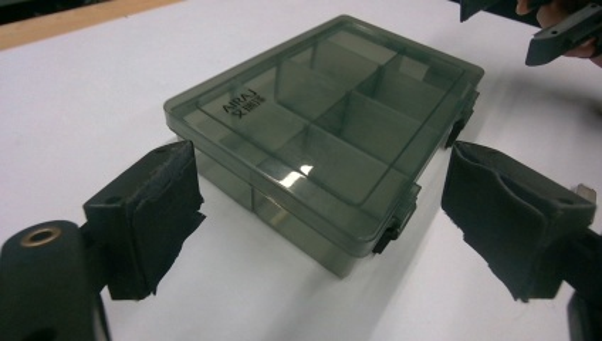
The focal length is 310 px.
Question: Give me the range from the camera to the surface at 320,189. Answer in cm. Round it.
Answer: 14 centimetres.

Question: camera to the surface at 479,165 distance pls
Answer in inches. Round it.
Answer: 3 inches.

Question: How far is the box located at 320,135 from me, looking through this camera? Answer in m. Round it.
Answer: 0.17 metres.

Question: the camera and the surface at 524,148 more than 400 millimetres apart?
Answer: No.

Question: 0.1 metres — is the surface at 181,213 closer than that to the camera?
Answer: Yes.

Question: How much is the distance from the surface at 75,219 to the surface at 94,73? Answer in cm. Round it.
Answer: 15 centimetres.

